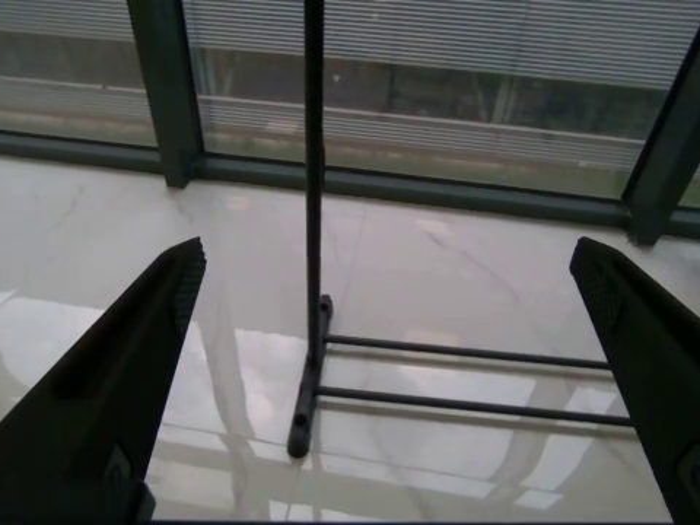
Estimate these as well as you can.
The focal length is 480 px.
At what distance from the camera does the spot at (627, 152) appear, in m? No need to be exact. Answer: 1.47 meters
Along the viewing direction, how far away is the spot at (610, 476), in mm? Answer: 861 millimeters
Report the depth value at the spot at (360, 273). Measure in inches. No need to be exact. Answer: 49 inches
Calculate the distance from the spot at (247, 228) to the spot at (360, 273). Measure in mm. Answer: 368 millimeters
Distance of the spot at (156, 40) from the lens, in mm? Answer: 1302 millimeters
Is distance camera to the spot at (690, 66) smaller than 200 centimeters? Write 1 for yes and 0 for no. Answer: 1
